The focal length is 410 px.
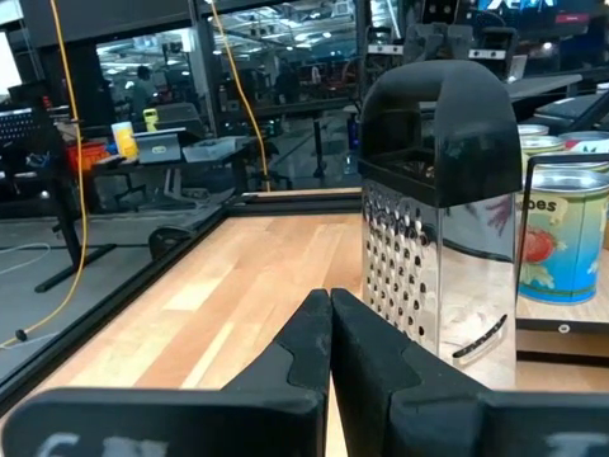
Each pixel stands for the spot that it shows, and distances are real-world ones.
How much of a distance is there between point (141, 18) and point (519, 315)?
12.465 feet

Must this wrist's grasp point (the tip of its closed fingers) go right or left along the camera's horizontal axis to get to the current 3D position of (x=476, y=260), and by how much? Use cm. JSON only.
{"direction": "right", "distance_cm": 9.1}

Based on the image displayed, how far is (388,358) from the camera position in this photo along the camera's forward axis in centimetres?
6.8

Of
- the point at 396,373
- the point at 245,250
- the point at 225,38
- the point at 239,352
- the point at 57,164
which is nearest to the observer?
the point at 396,373

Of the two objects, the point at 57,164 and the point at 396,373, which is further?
the point at 57,164

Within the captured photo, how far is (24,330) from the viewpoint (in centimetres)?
203.1

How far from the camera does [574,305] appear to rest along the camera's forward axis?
0.343m

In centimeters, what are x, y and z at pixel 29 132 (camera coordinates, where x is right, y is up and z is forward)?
(-140.4, 48.9, 202.7)

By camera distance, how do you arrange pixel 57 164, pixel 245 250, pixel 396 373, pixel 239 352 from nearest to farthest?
pixel 396 373, pixel 239 352, pixel 245 250, pixel 57 164

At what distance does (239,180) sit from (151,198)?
181.8 centimetres

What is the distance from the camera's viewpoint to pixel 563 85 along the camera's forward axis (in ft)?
3.948

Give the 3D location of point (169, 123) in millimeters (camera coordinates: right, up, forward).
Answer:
(-736, 568, 2202)

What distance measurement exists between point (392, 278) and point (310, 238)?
1.258 ft

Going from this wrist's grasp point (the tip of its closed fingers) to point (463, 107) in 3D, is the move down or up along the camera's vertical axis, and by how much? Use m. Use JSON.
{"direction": "up", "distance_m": 0.081}

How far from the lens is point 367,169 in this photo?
0.996ft

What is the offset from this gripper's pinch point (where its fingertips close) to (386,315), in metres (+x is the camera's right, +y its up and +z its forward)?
(0.056, -0.045, 0.201)

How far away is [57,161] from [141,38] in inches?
70.61

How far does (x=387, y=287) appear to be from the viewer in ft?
0.982

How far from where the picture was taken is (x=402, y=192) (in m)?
0.255

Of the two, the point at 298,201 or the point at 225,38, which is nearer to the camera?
the point at 298,201

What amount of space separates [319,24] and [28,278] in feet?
9.519

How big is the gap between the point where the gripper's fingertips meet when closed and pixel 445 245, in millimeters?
138

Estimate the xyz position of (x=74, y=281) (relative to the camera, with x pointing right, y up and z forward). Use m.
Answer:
(-1.479, -0.338, 2.559)

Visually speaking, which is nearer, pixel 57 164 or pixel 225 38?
pixel 57 164

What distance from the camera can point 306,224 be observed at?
729 millimetres

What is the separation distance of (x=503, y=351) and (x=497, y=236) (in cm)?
8.0

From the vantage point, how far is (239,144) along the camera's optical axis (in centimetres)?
220.6
